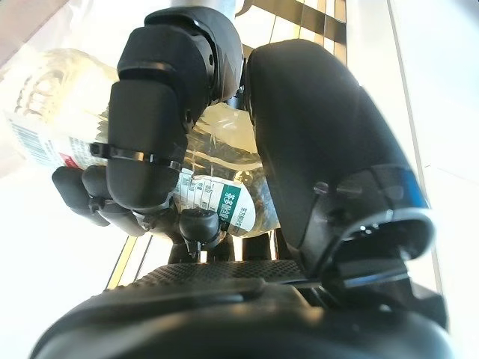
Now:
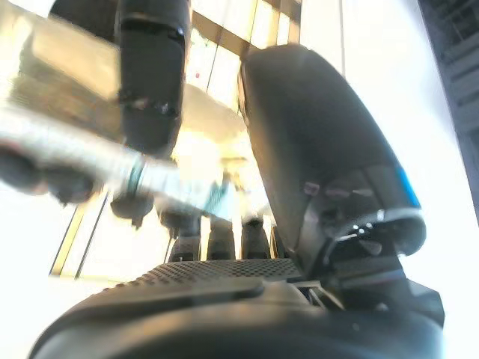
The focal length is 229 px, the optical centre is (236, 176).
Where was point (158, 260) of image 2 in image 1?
hidden
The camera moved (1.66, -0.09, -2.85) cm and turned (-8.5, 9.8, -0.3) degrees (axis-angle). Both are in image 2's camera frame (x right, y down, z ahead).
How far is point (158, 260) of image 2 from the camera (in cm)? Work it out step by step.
Match in image 1: hidden, so can't triangulate
Estimated depth ≈ 82.4 cm
